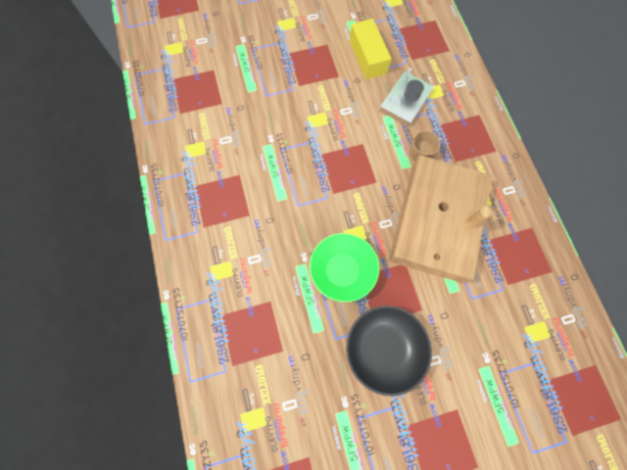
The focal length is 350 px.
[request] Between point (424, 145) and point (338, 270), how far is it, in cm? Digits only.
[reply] 23.8
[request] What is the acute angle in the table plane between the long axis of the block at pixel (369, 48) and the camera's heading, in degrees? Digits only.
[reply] 20
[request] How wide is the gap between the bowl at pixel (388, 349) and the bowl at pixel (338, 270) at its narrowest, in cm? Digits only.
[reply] 1.8
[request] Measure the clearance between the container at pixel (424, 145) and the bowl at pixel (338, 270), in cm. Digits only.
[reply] 15.8
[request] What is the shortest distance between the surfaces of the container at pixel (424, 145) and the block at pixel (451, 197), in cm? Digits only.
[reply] 0.6
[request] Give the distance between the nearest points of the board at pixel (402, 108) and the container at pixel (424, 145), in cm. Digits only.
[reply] 2.8
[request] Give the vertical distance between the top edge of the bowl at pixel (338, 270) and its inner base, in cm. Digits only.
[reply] 2.6
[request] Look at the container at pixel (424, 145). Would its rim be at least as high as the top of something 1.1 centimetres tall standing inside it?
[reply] yes
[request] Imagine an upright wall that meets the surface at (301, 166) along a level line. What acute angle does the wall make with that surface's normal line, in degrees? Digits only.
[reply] 0
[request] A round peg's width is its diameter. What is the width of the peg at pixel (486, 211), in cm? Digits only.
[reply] 1.4
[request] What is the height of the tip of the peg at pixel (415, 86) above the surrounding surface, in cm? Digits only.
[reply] 1.9
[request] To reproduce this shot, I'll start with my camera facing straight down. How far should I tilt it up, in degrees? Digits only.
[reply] 16
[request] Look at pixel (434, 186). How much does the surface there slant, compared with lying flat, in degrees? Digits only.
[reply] 0
